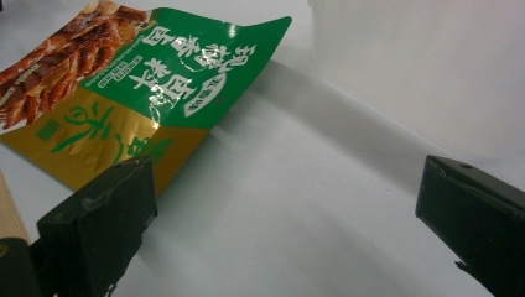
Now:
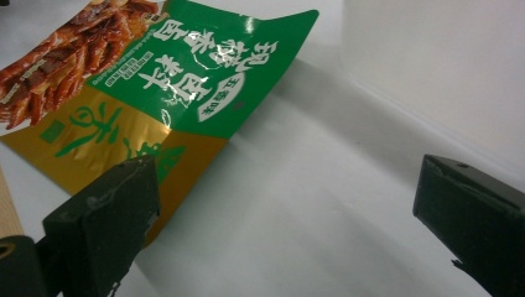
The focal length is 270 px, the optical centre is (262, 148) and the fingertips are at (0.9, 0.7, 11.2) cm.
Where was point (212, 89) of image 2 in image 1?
[197, 88]
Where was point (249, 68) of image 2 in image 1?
[230, 69]
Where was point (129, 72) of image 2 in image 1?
[120, 74]
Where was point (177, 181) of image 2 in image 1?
[165, 167]
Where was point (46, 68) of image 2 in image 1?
[40, 72]
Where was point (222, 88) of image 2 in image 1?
[206, 87]
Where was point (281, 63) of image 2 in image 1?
[258, 64]
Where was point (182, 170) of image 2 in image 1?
[169, 157]
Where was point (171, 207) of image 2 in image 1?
[160, 188]
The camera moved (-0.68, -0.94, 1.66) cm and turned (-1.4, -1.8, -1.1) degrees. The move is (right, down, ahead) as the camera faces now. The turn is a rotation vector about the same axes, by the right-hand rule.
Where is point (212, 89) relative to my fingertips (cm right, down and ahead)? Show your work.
Match in image 1: (197, 88)
Lens distortion: small
Corrected for the turn = (197, 88) rotated by (1.4, 1.8, 1.1) degrees = (207, 80)
Disparity in y = 80 - 89 = -9 px, too small to triangulate
Depth: about 16.7 cm
Right of the camera = (x - centre x) * depth / focal length = (212 - 262) * 16.7 / 270 = -3.1 cm
Down from the camera = (y - centre y) * depth / focal length = (89 - 148) * 16.7 / 270 = -3.6 cm
From the fingertips = (right, down, depth) - fingertips = (-3.1, -3.6, 16.7) - (0.9, 0.7, 11.2) = (-4.0, -4.3, 5.5) cm
Between the fingers? no
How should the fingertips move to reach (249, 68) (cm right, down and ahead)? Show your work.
Match in image 1: (230, 69)
Lens distortion: small
Corrected for the turn = (230, 69) rotated by (1.4, 1.8, 1.1) degrees = (240, 62)
Disparity in x = 240 - 249 = -9 px, too small to triangulate
Depth: about 16.2 cm
Right of the camera = (x - centre x) * depth / focal length = (249 - 262) * 16.2 / 270 = -0.8 cm
Down from the camera = (y - centre y) * depth / focal length = (68 - 148) * 16.2 / 270 = -4.8 cm
From the fingertips = (right, down, depth) - fingertips = (-0.8, -4.8, 16.2) - (0.9, 0.7, 11.2) = (-1.7, -5.5, 5.0) cm
Between the fingers? no
